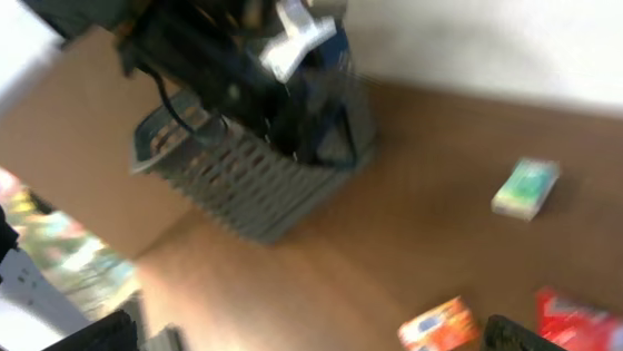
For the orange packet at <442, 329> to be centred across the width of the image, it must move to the left.
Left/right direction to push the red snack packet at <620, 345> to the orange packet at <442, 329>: left.
